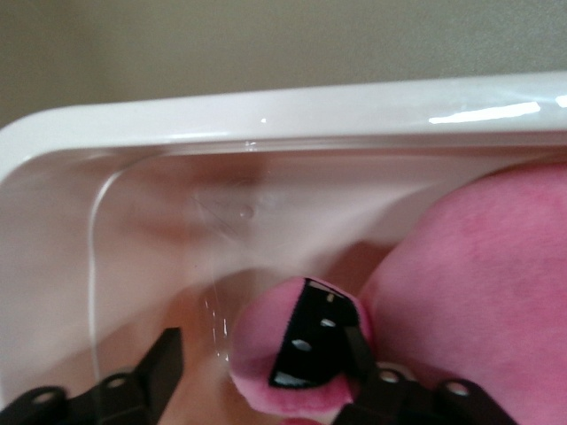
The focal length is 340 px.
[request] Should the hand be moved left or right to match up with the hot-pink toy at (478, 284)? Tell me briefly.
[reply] To center on the hot-pink toy at (478, 284), the arm must translate right.
